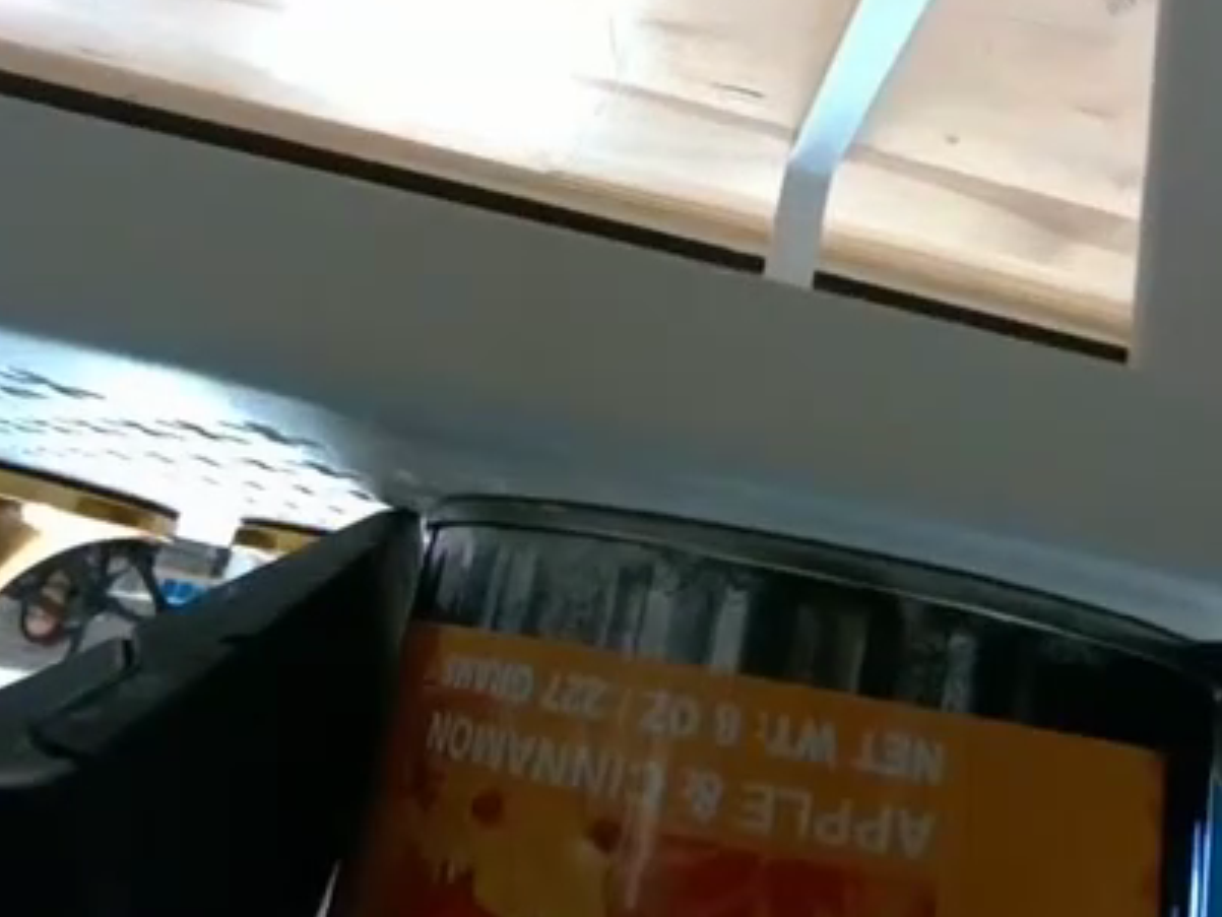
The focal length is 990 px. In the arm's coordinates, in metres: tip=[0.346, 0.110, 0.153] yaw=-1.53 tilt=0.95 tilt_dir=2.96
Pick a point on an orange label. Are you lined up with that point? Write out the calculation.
Orange label: pixel (632, 796)
Spot straight below the gripper: above the image
Offset right in the image ≈ -0.009 m
Offset up in the image ≈ 0.039 m, ignoring height (the point only appears below the landing spot because of the viewpoint)
Image right, in the arm's axes = (cos(yaw), sin(yaw)) = (cos(-1.53), sin(-1.53)) = (0.041, -0.999)
Image up, in the arm's axes = (-sin(yaw), cos(yaw)) = (0.999, 0.041)
Move = offset right · image right + offset up · image up = -0.009 · (0.041, -0.999) + 0.039 · (0.999, 0.041) = (0.039, 0.011) m
New position = tip + move = (0.346, 0.110) + (0.039, 0.011) = (0.385, 0.121) m
Length of the move = √(0.039² + 0.011²) = 0.041 m
Lined up (within 0.02 m)? 0.041 ≥ 0.02, so no
